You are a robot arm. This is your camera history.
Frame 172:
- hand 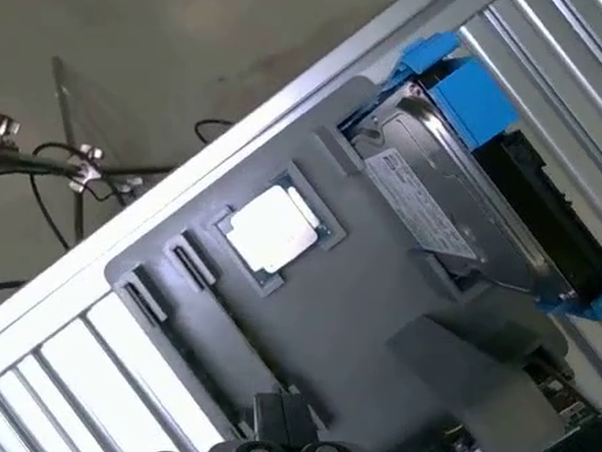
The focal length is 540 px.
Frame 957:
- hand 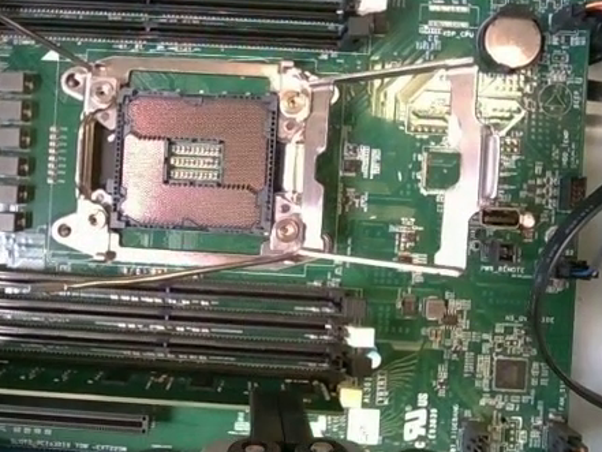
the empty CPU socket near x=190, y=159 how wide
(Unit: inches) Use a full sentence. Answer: The span of the empty CPU socket near x=190, y=159 from edge to edge is 2.3 in.
